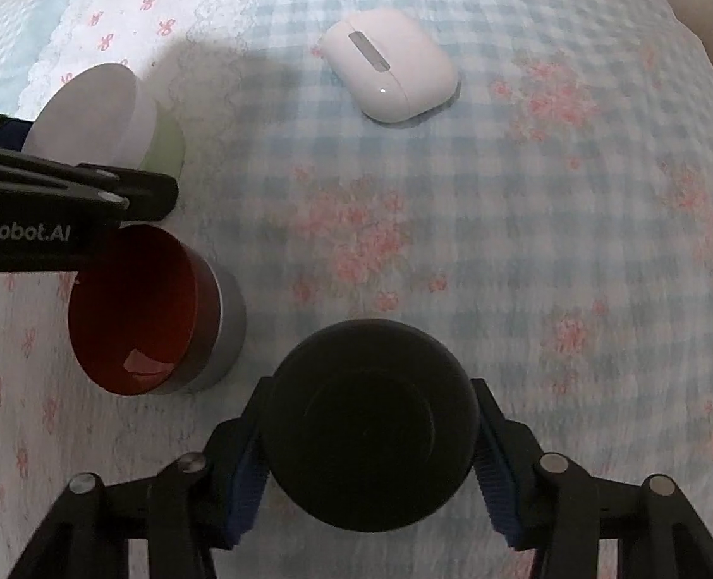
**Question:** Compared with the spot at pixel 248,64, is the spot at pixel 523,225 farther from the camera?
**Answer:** No

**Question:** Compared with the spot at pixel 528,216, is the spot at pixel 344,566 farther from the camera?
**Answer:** No

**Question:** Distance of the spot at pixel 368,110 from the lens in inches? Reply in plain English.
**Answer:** It's 5.3 inches away.

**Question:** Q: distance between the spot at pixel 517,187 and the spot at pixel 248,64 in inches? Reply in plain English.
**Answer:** Around 5.1 inches.

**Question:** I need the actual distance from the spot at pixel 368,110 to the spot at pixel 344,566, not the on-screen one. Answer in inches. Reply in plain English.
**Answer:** I'd say 6.4 inches.

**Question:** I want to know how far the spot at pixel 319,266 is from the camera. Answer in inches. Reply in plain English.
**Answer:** 5.1 inches, roughly.

